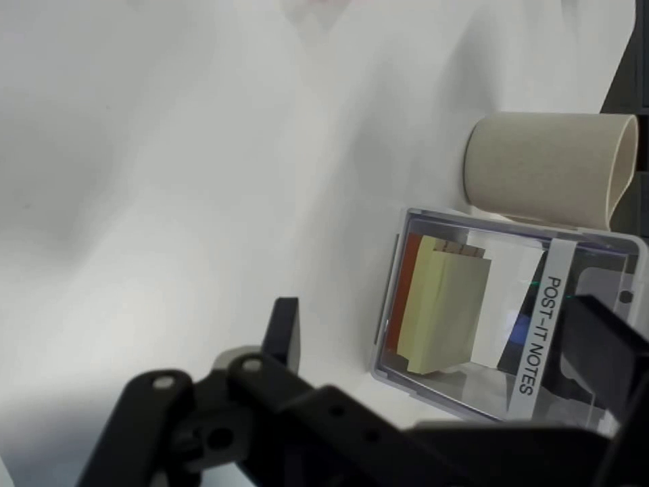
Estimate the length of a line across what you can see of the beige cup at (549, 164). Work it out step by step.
True span ≈ 12.6 cm
Opposite edges: (465, 155), (633, 174)
Span in pixels = √((633 − 465)² + (174 − 155)²) = 169 px
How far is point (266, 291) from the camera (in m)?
0.236
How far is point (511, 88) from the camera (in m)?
0.419
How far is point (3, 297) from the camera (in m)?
0.149
